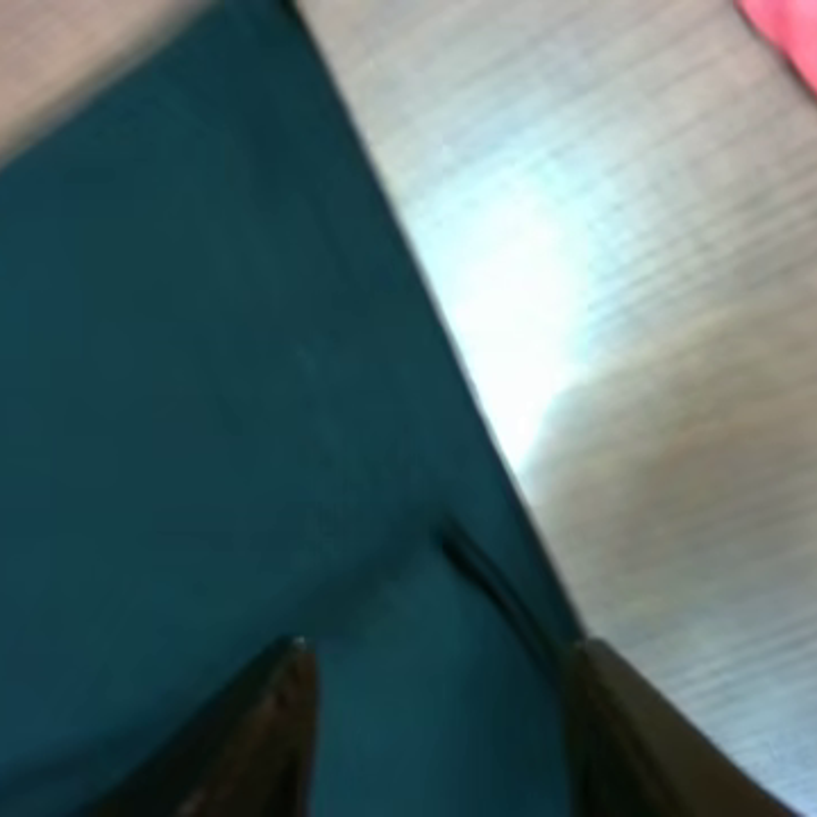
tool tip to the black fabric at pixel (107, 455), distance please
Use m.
0.178 metres.
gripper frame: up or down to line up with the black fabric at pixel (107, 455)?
Down.
